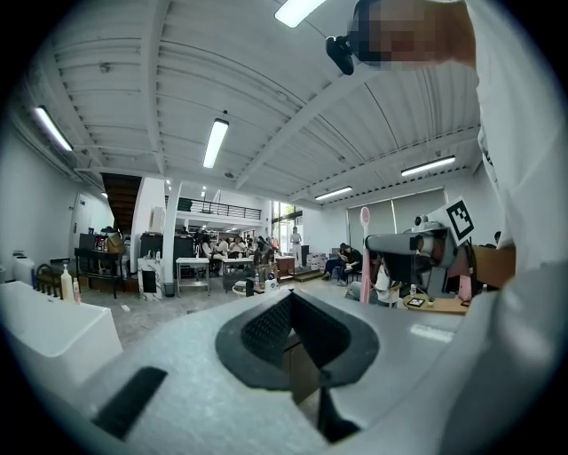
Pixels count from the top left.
The surface at (280, 142) appears at a camera distance of 1.9 m.
The surface at (300, 231) sits 5.4 m from the camera.
The distance from the camera to the surface at (183, 169) is 2.7 m.
Of the surface at (283, 276) and the surface at (289, 147), the one farther from the camera is the surface at (283, 276).
The actual distance between the surface at (215, 277) and the surface at (169, 204) is close to 2.1 m.
Of the surface at (215, 277) and the surface at (169, 204), the one in front from the camera's view is the surface at (169, 204).
